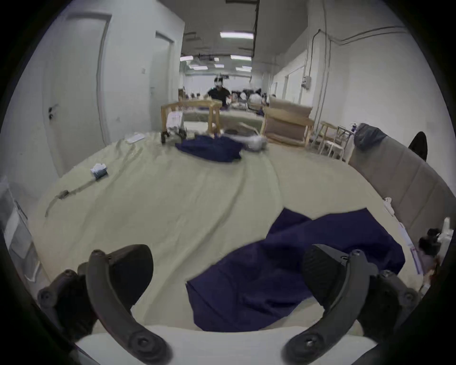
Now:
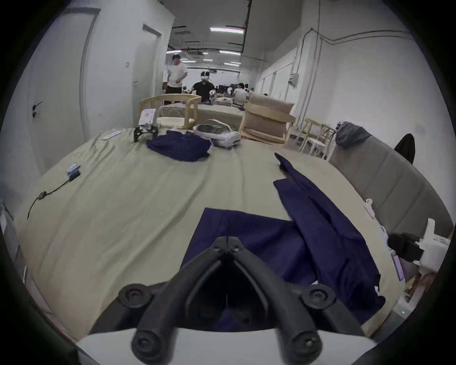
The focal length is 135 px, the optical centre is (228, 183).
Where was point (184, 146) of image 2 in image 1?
[217, 148]
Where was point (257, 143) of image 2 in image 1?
[279, 146]
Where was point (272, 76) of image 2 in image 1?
[284, 80]
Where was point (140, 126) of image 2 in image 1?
[168, 129]
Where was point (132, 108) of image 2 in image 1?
[149, 113]
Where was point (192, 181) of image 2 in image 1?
[231, 182]
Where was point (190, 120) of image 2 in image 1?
[213, 124]
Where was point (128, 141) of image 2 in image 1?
[155, 144]
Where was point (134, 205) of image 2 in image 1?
[175, 205]
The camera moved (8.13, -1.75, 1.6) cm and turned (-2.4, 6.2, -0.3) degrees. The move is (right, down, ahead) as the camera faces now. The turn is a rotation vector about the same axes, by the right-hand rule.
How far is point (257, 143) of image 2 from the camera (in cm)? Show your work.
Match in image 1: (279, 146)
Lens distortion: too large to triangulate
Estimated depth ≈ 89.6 cm
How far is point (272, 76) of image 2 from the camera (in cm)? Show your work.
Match in image 1: (284, 80)
Lens distortion: too large to triangulate
Estimated depth ≈ 478.4 cm
